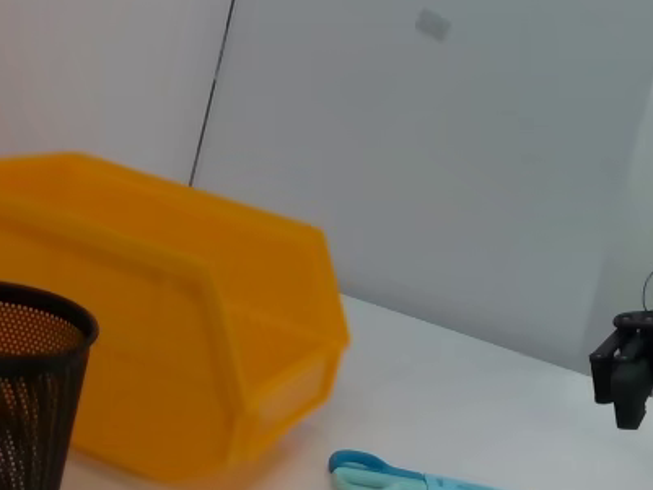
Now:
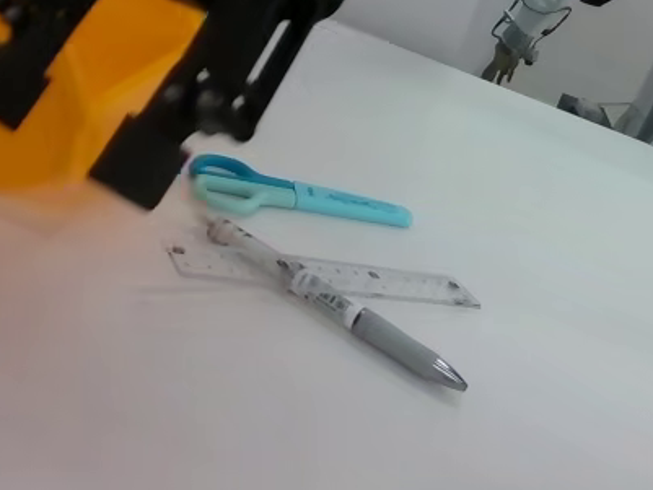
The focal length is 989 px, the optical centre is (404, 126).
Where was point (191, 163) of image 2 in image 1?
[330, 458]
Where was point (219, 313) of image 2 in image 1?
out of view
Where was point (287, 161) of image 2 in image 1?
[417, 457]
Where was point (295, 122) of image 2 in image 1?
[424, 422]
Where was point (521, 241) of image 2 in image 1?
out of view
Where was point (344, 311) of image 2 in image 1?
out of view
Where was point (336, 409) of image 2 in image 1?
out of view
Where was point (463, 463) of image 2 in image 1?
out of view
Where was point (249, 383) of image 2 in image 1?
out of view
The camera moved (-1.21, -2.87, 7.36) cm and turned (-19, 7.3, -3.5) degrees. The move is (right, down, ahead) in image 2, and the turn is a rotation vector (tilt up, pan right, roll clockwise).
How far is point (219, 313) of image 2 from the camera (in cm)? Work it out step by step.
Same point in image 1: out of view, so can't triangulate
Depth: about 42.0 cm
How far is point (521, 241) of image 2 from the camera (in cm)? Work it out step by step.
Same point in image 1: out of view, so can't triangulate
Depth: about 58.1 cm
